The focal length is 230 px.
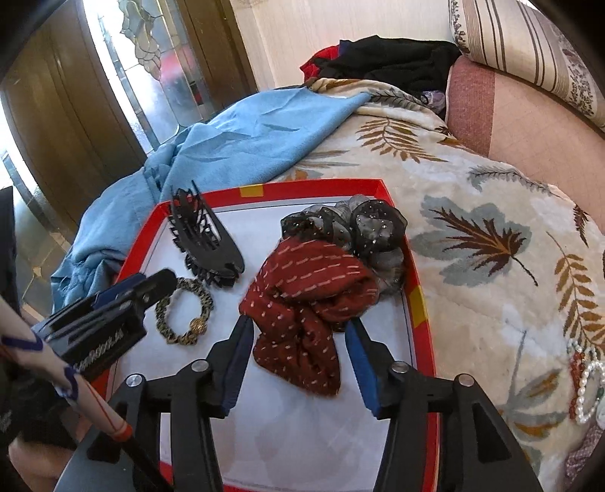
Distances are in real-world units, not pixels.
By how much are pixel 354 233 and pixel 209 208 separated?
5.27 inches

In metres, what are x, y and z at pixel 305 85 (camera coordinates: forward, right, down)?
(0.463, 0.018, -0.442)

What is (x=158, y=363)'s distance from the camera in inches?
6.08

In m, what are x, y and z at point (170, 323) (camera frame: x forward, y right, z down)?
(0.173, -0.109, 0.053)

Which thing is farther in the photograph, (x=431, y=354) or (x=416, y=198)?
(x=416, y=198)

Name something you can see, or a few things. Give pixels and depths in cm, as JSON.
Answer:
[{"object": "red scrunchie", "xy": [306, 307], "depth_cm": 12.6}, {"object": "small scrunchie", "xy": [185, 312], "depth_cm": 17.8}, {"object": "red tray", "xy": [420, 303], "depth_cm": 13.4}, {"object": "grey scrunchie", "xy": [363, 231], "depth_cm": 14.8}]

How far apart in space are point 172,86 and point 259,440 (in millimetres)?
1053

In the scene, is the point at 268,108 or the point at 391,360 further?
the point at 268,108

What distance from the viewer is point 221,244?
188mm

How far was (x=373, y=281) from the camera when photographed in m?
0.123

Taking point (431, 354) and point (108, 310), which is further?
point (431, 354)

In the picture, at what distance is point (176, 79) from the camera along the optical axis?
0.608 metres

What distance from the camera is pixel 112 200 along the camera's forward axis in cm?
30.1

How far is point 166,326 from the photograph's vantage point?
0.541 ft

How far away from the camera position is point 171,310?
18.1cm

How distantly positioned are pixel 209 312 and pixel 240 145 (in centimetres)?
31.4

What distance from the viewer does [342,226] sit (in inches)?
5.84

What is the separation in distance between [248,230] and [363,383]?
0.183 metres
